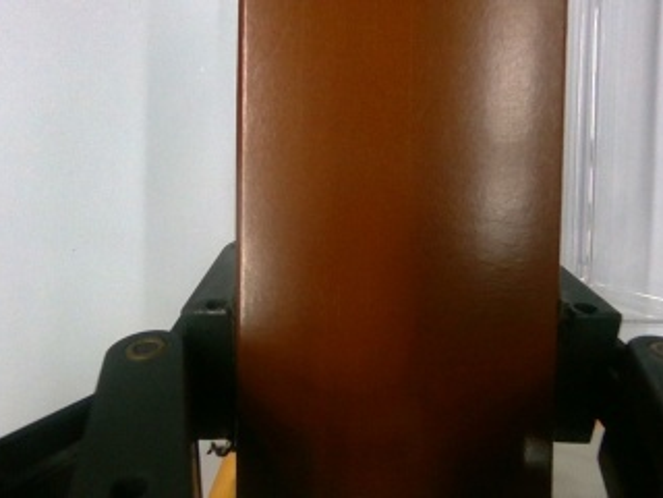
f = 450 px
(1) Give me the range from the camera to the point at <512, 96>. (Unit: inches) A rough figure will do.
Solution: Along the camera's viewing axis, the point at <512, 96> is 3in out.
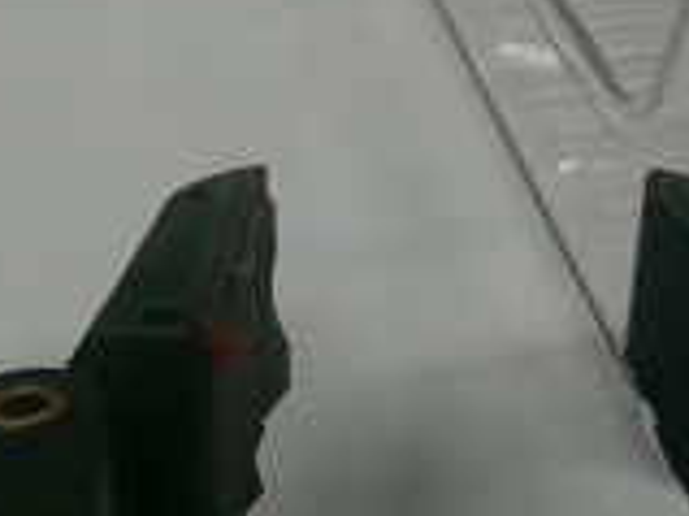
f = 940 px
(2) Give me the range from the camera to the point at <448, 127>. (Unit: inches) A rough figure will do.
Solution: Along the camera's viewing axis, the point at <448, 127> is 7in out.
